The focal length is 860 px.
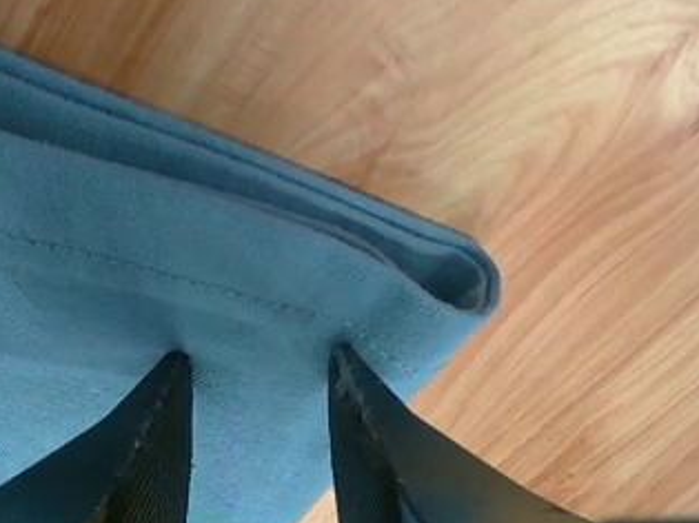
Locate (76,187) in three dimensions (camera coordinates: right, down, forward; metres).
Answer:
(-0.038, -0.010, 0.116)

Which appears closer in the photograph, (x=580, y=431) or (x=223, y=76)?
(x=223, y=76)

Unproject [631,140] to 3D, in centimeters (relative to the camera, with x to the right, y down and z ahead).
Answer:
(4.6, -2.0, 14.5)

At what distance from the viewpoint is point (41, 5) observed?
10.3cm

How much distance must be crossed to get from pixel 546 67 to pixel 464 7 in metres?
0.018

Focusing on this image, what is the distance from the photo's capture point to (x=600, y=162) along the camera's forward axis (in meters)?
0.146

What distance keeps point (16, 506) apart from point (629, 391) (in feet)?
0.472

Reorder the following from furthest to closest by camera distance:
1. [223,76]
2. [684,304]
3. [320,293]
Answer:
[684,304]
[320,293]
[223,76]

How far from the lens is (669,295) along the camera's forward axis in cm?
17.3

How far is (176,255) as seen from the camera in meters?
0.129

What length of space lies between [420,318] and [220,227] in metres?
0.040

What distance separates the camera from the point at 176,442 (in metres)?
0.108

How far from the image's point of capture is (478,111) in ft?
0.436

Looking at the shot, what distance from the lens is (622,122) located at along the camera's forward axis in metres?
0.142

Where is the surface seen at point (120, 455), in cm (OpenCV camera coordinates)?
(-2.6, 2.2, 9.5)

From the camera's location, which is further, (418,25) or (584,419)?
(584,419)

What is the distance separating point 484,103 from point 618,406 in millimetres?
91

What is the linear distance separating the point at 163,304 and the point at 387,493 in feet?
0.189

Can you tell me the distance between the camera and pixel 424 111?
13.0 cm

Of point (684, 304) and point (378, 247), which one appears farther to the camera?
point (684, 304)

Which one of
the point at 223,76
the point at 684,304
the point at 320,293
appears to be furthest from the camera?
the point at 684,304

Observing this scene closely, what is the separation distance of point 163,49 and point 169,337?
0.163 ft

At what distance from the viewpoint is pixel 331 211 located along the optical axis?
0.439 feet
